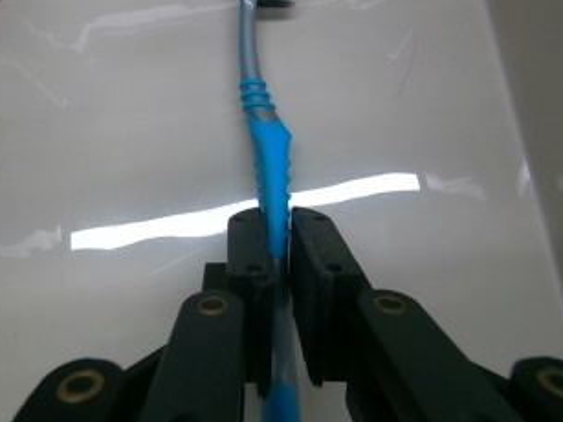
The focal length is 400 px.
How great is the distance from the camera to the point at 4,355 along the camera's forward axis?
0.344 ft

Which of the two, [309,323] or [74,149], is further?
[74,149]

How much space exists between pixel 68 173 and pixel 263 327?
0.08 m

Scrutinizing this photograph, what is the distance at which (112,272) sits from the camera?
111 mm

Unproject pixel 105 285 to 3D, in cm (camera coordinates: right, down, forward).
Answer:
(-5.1, 2.1, 11.0)

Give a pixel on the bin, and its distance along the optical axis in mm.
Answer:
(85, 160), 117 mm

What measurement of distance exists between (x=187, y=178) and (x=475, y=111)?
0.291 ft

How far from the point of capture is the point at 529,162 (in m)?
0.12

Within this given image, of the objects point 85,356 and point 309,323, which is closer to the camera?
point 309,323

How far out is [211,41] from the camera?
12.5 cm

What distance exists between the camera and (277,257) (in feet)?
0.30

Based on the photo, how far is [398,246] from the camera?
0.12 m

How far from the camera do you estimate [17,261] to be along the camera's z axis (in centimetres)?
11.0

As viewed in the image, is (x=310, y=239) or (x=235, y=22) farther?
(x=235, y=22)

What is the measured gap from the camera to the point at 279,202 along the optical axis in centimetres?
9.3

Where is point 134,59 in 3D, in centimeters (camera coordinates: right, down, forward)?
(-4.7, -4.8, 12.3)

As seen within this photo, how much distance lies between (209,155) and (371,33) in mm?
64

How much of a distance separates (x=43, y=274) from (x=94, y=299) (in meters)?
0.02
